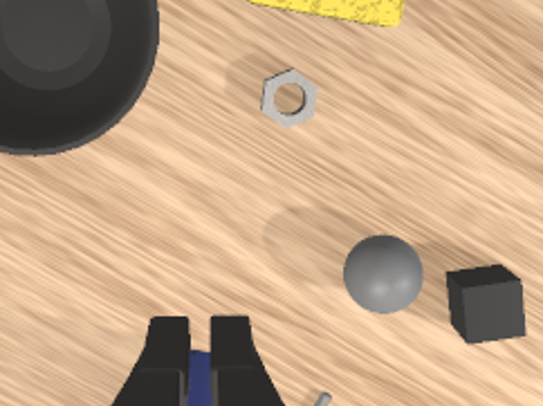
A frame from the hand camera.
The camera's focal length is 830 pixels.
Query: How far from the block at 485,303 is the bowl at 25,21 (metres)? No need to be exact. Number only.
Result: 0.27
Query: How far from the ball at 382,274 is the nut at 301,111 (metres)? No need to be exact. Number only.
Result: 0.09
Query: How far from the spot at 508,66 is the spot at 223,10 (metres)? No need to be exact. Number only.
Result: 0.15
Query: How far from the spot at 474,225 is the spot at 245,227 (metres)? No need to be exact. Number only.
Result: 0.12
Query: How far from the spot at 104,7 is the spot at 501,124 (metres)? No need to be exact. Number only.
Result: 0.21
Query: Need depth of the block at 485,303 from the camera. Use metres. No need to be exact. Number only.
Result: 0.42
